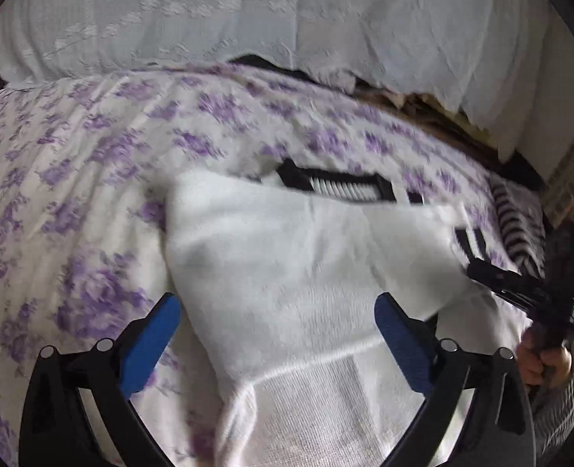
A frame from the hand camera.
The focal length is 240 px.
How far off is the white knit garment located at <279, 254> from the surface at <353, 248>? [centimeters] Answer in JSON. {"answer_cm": 7}
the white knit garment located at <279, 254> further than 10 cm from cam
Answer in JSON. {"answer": true}
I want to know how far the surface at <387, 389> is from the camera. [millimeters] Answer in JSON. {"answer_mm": 127}
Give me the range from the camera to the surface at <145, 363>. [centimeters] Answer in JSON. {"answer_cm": 7}
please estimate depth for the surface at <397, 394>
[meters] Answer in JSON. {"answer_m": 0.12}
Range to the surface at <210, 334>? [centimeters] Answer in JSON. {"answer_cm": 12}
